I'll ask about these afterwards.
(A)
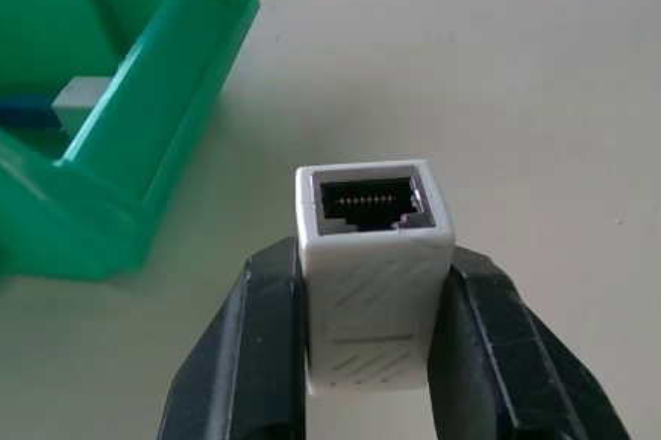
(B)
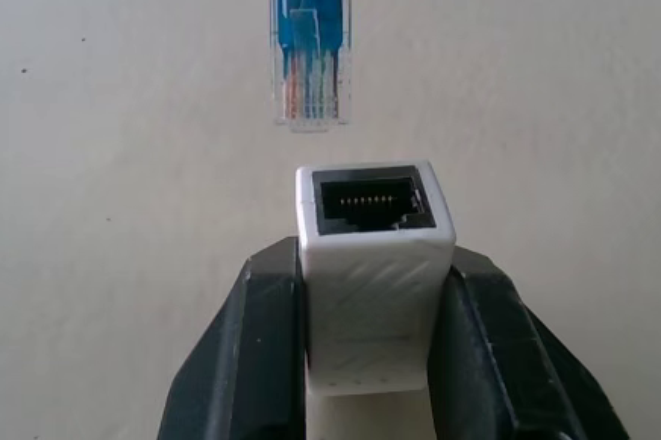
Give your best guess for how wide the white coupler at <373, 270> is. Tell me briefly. About 2 centimeters, judging by the image.
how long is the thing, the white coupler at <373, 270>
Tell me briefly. Looks like 4 centimeters.
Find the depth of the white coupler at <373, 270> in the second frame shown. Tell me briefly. Close to 8 centimeters.
